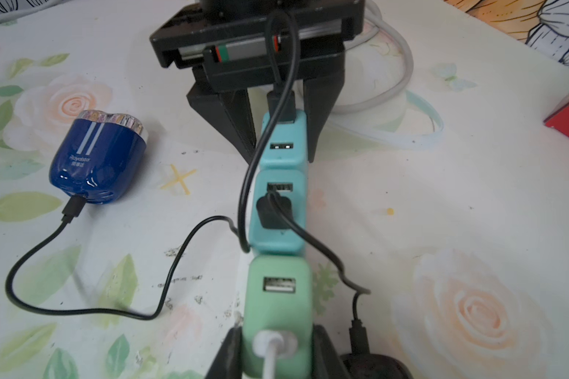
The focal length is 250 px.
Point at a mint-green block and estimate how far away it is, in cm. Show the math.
Position in the image: (275, 310)
Edge pixels: (244, 316), (312, 319)
Size in pixels = sqrt((312 - 244)^2 + (319 - 316)^2) = 68 px
True size: about 2.2 cm
Depth = focal length * true size / size in pixels = 250 * 2.2 / 68 = 8.1 cm
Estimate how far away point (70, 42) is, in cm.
28.4
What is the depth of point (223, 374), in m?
0.06
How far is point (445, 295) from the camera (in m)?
0.17
